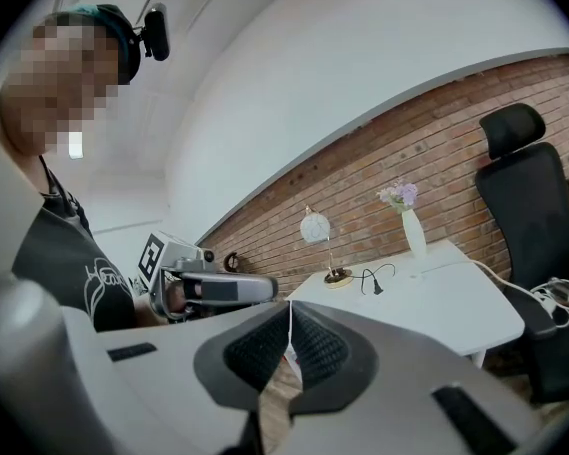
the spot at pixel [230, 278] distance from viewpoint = 140 mm
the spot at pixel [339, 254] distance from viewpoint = 869 mm
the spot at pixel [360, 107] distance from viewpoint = 525 mm
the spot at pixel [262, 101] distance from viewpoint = 829 mm
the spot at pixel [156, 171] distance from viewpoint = 2388 mm
